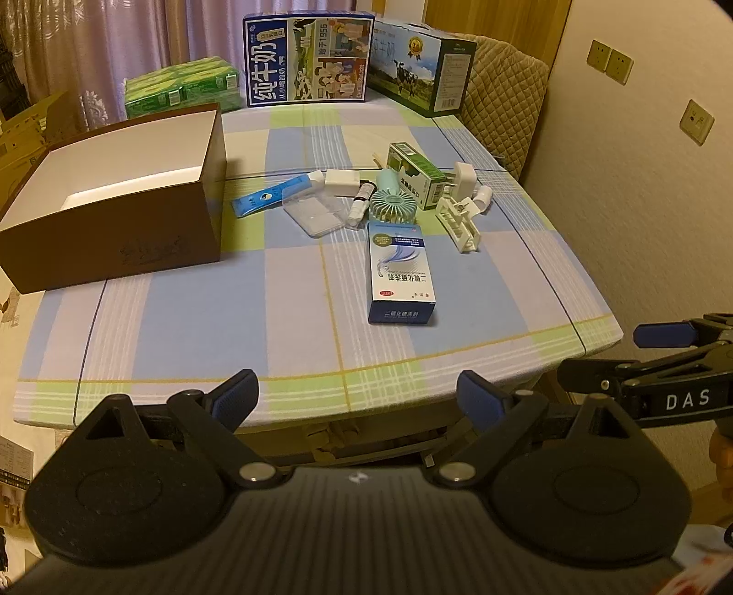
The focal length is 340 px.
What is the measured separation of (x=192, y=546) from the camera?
0.037 metres

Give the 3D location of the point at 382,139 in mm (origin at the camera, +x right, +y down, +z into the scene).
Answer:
(47, -299, 630)

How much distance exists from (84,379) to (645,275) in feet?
3.842

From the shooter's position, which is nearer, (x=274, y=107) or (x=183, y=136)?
(x=183, y=136)

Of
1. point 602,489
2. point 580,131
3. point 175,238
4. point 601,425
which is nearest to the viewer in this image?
point 602,489

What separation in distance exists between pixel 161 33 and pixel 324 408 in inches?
66.78

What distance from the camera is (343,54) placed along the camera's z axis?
2.122 feet

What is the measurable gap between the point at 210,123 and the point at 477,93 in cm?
87.7

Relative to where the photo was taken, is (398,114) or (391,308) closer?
(391,308)

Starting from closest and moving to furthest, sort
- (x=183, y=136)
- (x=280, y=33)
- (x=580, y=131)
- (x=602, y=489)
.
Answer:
(x=602, y=489), (x=183, y=136), (x=280, y=33), (x=580, y=131)

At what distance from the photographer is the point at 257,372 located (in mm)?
311

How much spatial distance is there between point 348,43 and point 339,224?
500mm

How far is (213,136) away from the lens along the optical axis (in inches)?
14.99

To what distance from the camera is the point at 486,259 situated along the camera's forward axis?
441mm

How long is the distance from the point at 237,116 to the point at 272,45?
18.0 cm

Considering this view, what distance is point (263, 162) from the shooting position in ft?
1.792

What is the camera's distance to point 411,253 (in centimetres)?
37.6

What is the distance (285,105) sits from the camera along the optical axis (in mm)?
708

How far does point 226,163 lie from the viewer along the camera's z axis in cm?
52.3

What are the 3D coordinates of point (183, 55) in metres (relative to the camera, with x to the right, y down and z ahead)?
(-0.803, -1.080, 1.137)

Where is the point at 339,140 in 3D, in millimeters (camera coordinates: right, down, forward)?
(-37, -289, 612)

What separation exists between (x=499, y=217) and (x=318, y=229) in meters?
0.286

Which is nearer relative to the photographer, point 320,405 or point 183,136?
point 320,405
